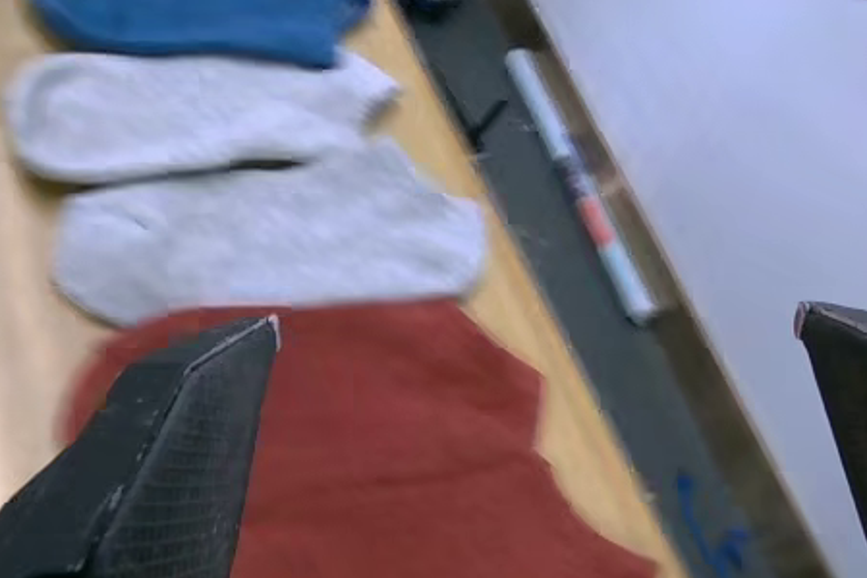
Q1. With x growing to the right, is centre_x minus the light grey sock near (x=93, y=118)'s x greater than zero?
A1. yes

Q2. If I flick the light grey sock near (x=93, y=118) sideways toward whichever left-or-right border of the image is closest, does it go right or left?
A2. left

